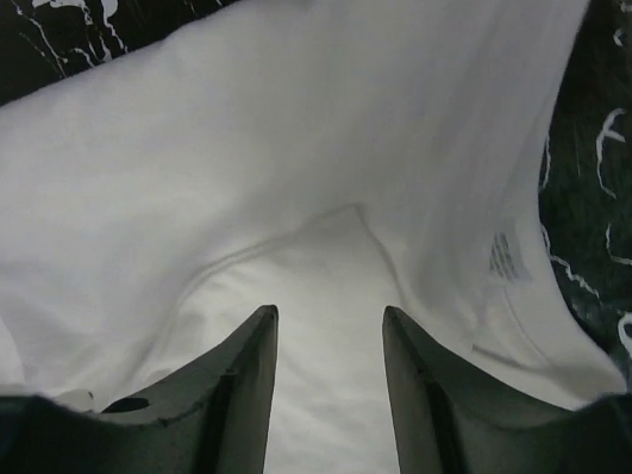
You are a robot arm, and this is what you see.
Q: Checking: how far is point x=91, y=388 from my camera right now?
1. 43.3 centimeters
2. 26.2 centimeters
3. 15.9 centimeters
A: 2.
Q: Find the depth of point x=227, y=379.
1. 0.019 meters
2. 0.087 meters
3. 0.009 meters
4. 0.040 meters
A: 2.
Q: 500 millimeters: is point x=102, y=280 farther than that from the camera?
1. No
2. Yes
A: 1.
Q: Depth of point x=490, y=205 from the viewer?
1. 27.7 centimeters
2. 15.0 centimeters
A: 2.
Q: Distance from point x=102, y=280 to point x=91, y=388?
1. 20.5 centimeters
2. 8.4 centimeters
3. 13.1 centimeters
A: 2.
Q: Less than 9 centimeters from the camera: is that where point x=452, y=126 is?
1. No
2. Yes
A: 1.
